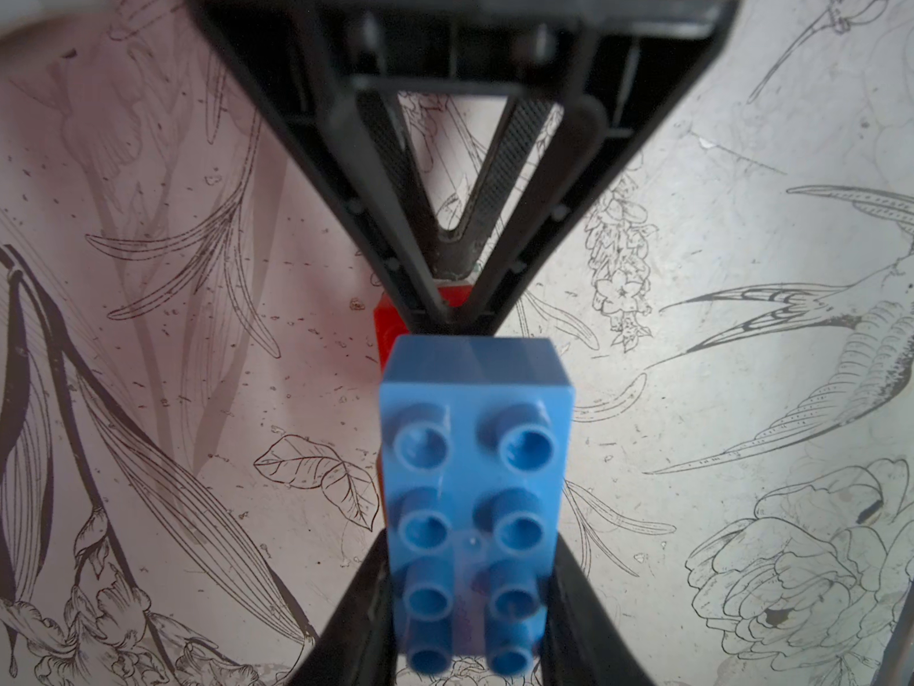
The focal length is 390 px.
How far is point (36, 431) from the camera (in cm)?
18.1
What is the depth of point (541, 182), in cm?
7.0
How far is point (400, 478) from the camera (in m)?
0.066
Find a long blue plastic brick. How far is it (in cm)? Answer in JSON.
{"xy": [476, 402], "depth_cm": 6.1}
